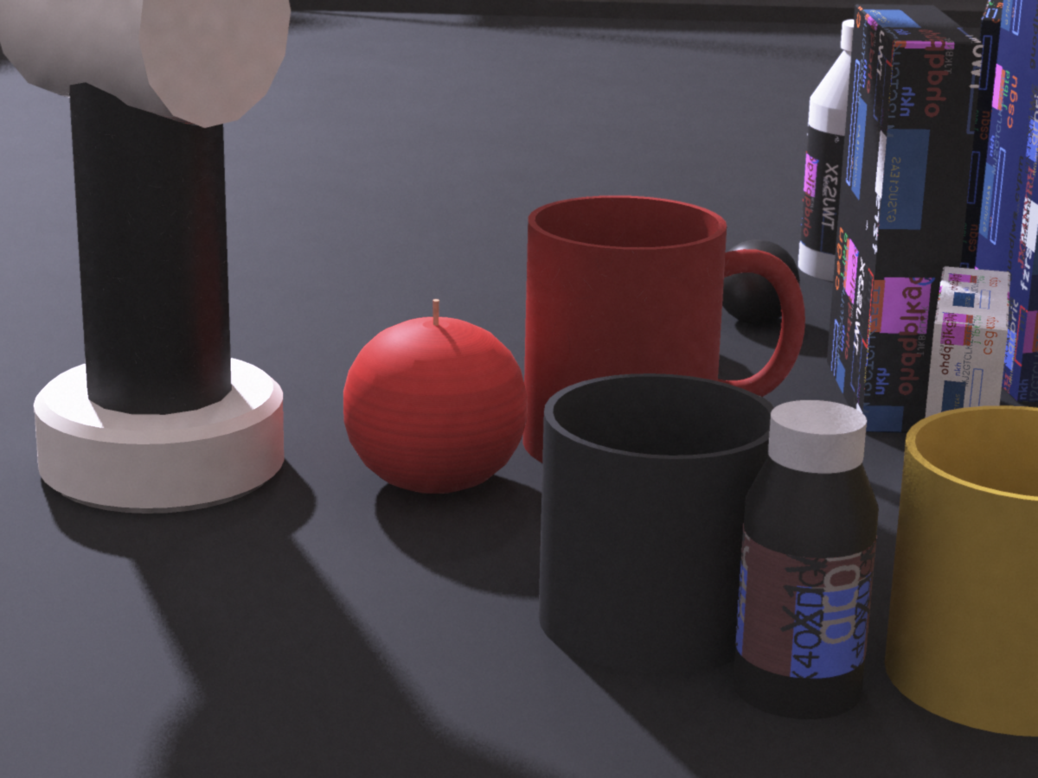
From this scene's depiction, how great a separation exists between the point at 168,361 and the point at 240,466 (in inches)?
1.98

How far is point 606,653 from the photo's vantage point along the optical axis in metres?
0.67

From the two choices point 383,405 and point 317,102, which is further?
point 317,102

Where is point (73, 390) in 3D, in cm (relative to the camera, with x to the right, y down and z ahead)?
(-18.1, 0.1, 81.0)

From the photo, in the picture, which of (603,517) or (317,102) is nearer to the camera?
(603,517)

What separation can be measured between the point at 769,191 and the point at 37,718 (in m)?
0.75

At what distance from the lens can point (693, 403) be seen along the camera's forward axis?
71.4 cm

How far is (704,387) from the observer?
710mm

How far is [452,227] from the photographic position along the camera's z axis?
1.18 m

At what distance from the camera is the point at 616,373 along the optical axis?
807 millimetres

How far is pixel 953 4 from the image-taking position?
1.88 meters

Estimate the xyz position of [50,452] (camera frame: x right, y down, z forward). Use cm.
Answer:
(-18.6, 2.5, 78.8)

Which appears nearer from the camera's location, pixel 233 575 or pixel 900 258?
pixel 233 575

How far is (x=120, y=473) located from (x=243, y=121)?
2.270ft

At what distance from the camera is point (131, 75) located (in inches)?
28.34

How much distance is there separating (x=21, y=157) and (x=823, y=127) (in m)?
0.55

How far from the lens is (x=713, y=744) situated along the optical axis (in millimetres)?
626
